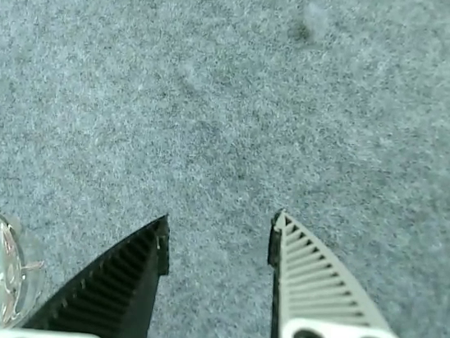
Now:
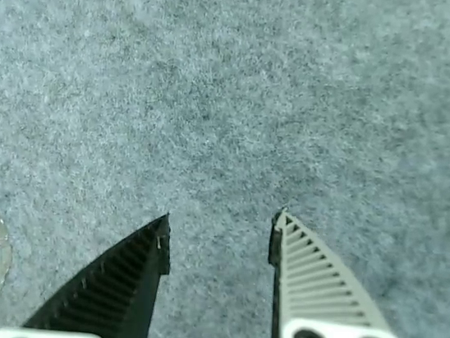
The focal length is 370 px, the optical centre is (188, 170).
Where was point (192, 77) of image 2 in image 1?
[232, 139]
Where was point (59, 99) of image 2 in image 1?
[107, 142]
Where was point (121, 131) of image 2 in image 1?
[161, 179]
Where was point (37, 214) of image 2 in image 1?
[74, 244]
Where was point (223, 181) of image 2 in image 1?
[252, 236]
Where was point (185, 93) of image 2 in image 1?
[224, 152]
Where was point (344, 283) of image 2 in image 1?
on the gripper
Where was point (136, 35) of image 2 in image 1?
[185, 96]
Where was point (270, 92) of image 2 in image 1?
[302, 162]
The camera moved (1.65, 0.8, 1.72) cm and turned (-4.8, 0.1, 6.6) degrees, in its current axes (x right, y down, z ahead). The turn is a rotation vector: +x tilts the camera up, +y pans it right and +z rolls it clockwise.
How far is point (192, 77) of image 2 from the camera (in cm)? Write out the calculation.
In image 1: (232, 139)
Lens distortion: small
Without the rotation = (232, 139) rotated by (4.8, -0.1, -6.6) degrees = (226, 103)
Disparity in x = 226 − 192 = 34 px
Pixels from centre = 226 − 188 = 38 px
Depth = (focal length × move right − pixels from centre × move ahead) / disparity = (370 × 1.65 − 38 × 1.72) / 34 = (610.5 − 65.36) / 34 = 545.14 / 34 = 16.0 cm
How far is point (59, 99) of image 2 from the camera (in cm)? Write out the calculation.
In image 1: (107, 142)
Lens distortion: small
Without the rotation = (107, 142) rotated by (4.8, -0.1, -6.6) degrees = (101, 120)
Disparity in x = 101 − 59 = 42 px
Pixels from centre = 101 − 188 = -87 px
Depth = (focal length × move right − pixels from centre × move ahead) / disparity = (370 × 1.65 − (-87) × 1.72) / 42 = (610.5 − (-149.64)) / 42 = 760.14 / 42 = 18.1 cm
